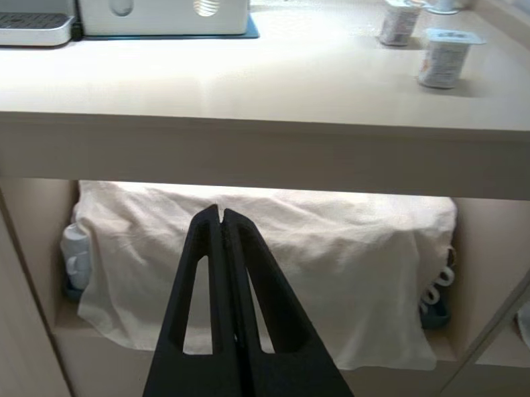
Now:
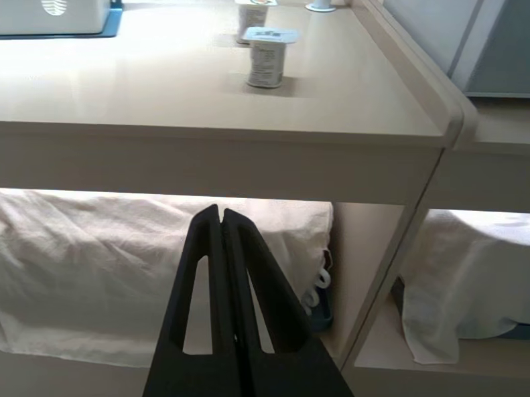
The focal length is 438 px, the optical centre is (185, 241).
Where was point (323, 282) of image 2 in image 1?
[446, 280]
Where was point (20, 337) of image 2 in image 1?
[139, 333]
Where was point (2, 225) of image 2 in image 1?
[125, 222]
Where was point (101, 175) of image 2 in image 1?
[287, 172]
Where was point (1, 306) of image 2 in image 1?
[120, 303]
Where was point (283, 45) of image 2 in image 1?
[468, 46]
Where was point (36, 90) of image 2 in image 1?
[217, 88]
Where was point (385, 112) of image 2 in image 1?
out of view
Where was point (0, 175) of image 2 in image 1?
[183, 171]
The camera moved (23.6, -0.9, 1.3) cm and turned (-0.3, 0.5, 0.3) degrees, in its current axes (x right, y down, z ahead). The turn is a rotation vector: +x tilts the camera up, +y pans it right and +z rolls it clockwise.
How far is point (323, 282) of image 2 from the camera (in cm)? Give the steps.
In image 1: (446, 280)
Lens distortion: small
Without the rotation = (446, 280) rotated by (0.3, -0.5, -0.3) degrees = (441, 276)
Parallax in x = 441 − 323 = 118 px
Pixels from centre = 441 − 185 = 256 px
Depth = (focal length × move right − pixels from centre × move ahead) / parallax = (438 × 23.6 − 256 × 1.3) / 118 = (10336.8 − 332.8) / 118 = 10004 / 118 = 84.8 cm
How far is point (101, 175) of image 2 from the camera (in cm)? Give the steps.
In image 1: (287, 172)
Lens distortion: small
Without the rotation = (287, 172) rotated by (0.3, -0.5, -0.3) degrees = (283, 169)
Parallax in x = 283 − 101 = 182 px
Pixels from centre = 283 − 185 = 98 px
Depth = (focal length × move right − pixels from centre × move ahead) / parallax = (438 × 23.6 − 98 × 1.3) / 182 = (10336.8 − 127.4) / 182 = 10209.4 / 182 = 56.1 cm
